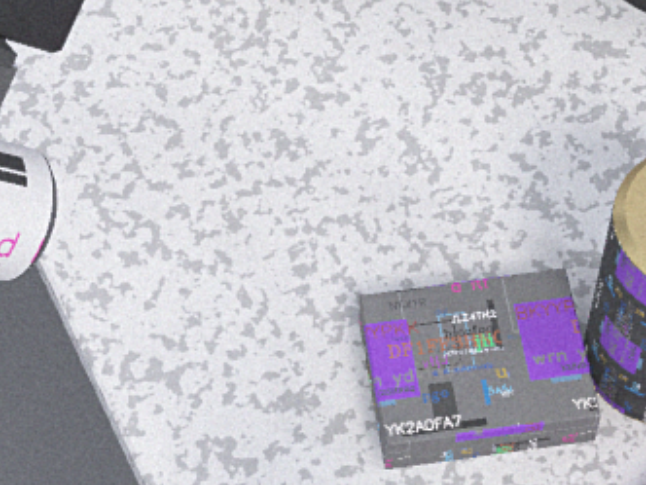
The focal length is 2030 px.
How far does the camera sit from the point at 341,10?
970mm

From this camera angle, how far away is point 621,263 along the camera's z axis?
30.43 inches

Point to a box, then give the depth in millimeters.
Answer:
(477, 369), 844 millimeters

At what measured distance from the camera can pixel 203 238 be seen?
0.907m

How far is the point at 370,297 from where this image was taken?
2.827 ft

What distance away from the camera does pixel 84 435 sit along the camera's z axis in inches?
66.88
